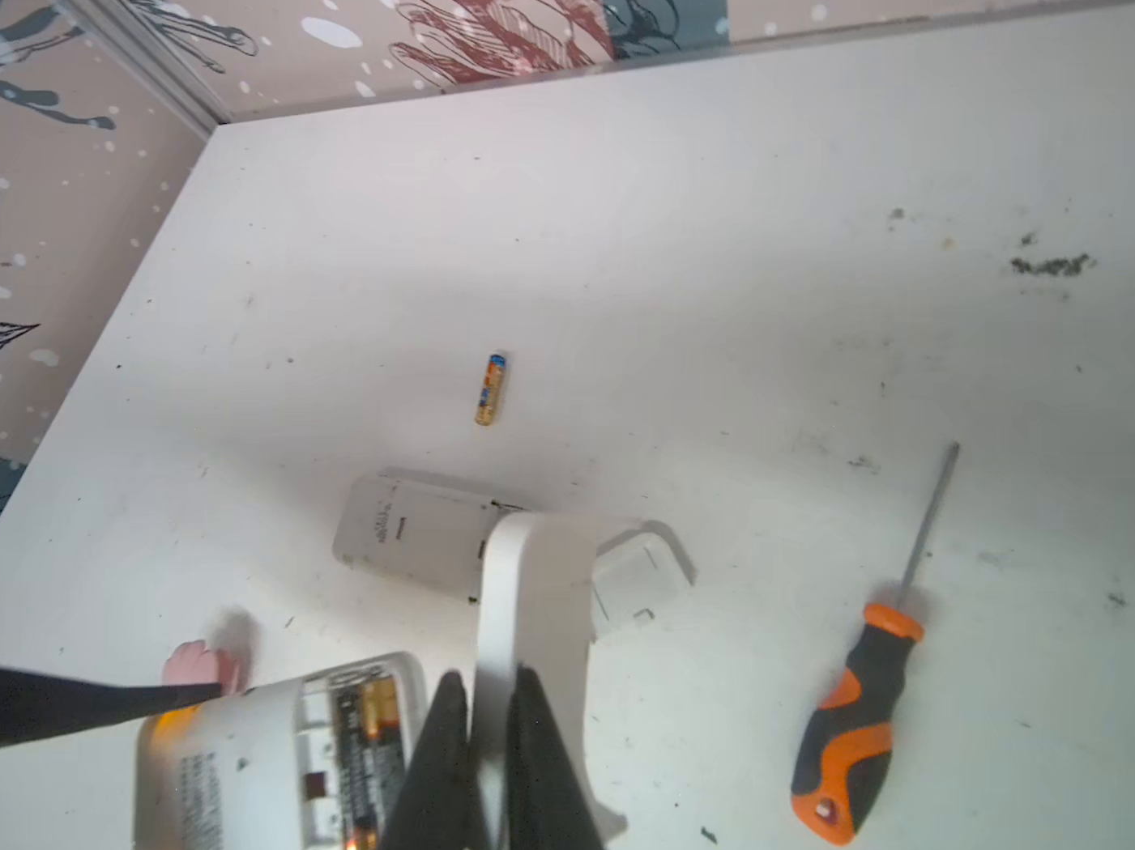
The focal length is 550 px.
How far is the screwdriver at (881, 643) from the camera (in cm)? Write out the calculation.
Actual size ≈ 12.5 cm
Edge pixels: (818, 834), (926, 508)
Size in pixels = sqrt((926 - 818)^2 + (834 - 508)^2) = 343 px
Depth = focal length * actual size / size in pixels = 550 * 12.5 / 343 = 20.0 cm
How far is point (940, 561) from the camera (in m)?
0.219
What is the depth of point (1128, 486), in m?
0.202
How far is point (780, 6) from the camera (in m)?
0.362
